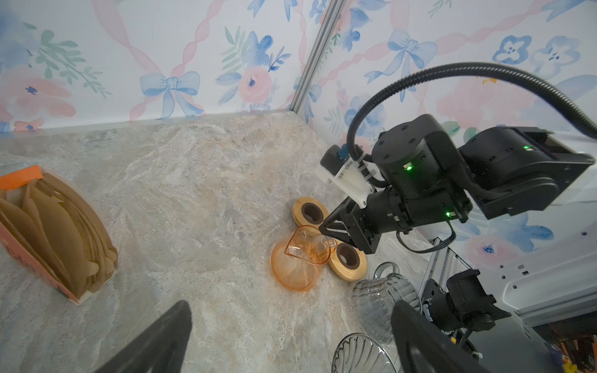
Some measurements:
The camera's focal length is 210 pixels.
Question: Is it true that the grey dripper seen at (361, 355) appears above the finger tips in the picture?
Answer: No.

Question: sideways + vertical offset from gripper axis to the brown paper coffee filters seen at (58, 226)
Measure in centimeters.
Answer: It's 26.9 cm left and 5.4 cm down in the gripper's frame.

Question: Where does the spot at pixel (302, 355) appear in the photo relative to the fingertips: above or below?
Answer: The spot at pixel (302, 355) appears below the fingertips in the photo.

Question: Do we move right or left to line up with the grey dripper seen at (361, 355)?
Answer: The answer is right.

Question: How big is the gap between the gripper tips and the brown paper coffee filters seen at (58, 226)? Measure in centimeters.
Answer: Estimated at 30.8 cm.

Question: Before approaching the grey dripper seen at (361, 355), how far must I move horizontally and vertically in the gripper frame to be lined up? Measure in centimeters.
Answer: In gripper coordinates, pointing the fingers straight at the grey dripper seen at (361, 355) calls for a shift of 10.4 cm right and 25.7 cm down.

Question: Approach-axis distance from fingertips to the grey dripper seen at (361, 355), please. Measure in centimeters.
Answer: 11.3 cm forward.

